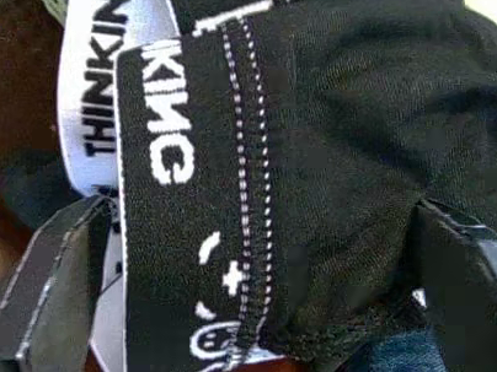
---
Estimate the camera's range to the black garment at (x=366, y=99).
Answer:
10.3cm.
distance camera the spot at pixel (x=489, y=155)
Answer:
12.7cm.
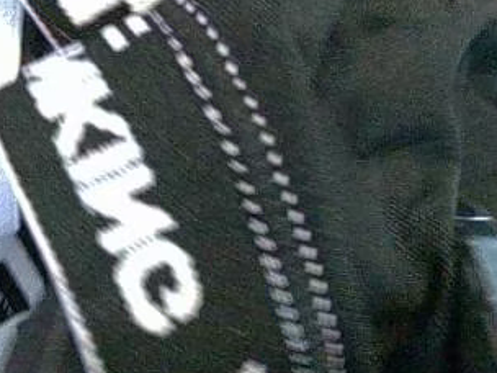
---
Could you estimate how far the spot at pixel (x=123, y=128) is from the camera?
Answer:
6.8cm.
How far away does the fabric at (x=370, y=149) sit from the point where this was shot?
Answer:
8.3cm.
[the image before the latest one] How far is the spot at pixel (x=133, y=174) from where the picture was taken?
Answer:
8.9cm.
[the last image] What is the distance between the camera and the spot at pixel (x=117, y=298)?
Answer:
6.9cm.
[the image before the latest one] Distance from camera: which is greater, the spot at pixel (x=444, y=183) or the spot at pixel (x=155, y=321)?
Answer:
The spot at pixel (x=444, y=183).
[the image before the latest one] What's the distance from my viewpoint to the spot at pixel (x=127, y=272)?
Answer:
8.8cm.
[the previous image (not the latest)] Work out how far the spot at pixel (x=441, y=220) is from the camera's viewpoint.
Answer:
9.8cm.
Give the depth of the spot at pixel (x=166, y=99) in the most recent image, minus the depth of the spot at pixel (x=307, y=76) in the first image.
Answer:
-3.0cm.
